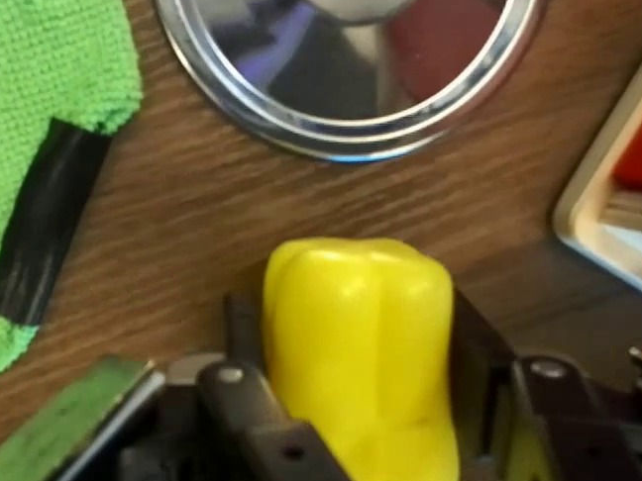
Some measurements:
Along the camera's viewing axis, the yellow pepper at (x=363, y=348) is 6.0 inches out.
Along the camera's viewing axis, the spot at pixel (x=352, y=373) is 6.0 inches out.
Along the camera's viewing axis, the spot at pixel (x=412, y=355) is 6.1 inches out.
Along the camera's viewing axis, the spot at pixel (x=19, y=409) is 7.0 inches out.
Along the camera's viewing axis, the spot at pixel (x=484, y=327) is 6.0 inches out.
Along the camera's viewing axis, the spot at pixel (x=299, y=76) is 6.9 inches out.
